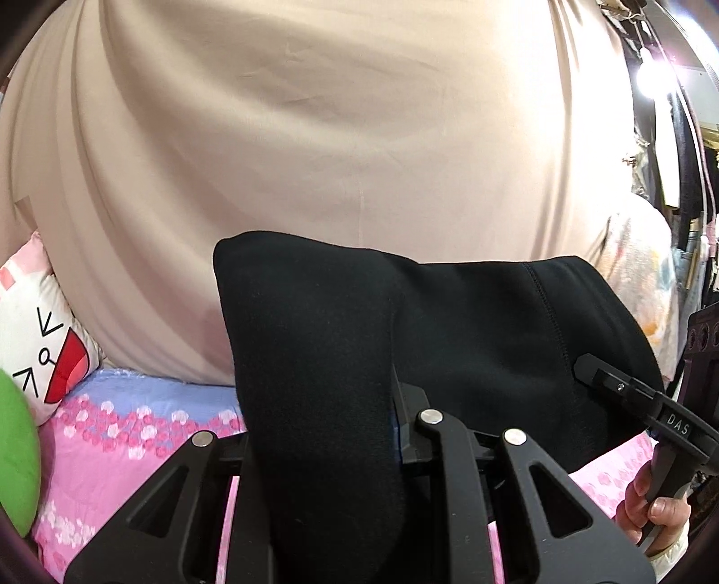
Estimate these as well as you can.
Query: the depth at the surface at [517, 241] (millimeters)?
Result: 441 millimeters.
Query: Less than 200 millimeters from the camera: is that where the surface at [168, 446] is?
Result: No.
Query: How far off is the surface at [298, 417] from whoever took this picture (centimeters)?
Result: 6.8 centimeters.
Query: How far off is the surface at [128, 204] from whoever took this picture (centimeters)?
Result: 28.9 centimeters.
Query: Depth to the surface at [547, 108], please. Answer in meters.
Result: 0.319 meters.
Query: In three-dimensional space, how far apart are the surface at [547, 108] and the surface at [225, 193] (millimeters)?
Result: 542 millimeters.
